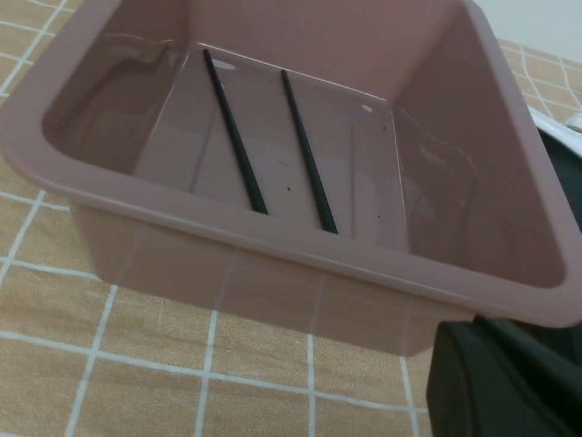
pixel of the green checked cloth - not in frame
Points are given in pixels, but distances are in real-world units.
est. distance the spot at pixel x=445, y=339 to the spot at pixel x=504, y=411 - 2 centimeters
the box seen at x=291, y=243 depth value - 18 centimeters
